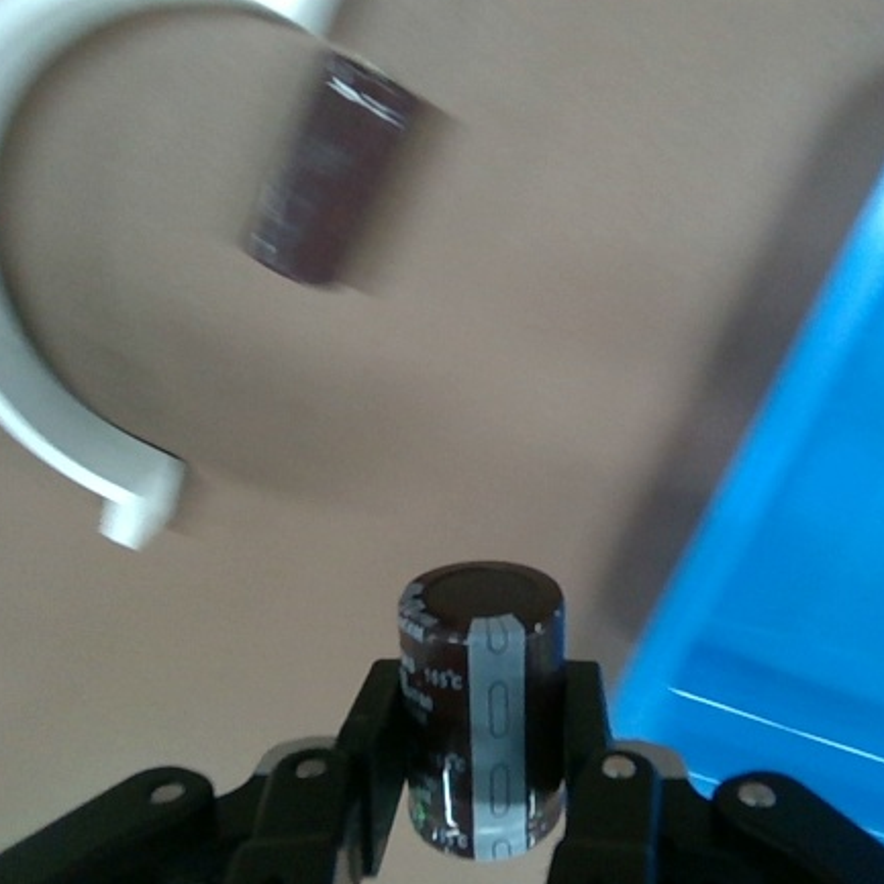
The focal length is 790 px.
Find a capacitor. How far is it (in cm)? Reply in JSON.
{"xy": [478, 621], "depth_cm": 13.4}
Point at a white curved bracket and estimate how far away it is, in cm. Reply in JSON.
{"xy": [11, 29], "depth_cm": 20.9}
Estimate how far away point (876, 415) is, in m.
0.264
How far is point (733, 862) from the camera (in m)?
0.104
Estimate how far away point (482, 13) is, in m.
0.227
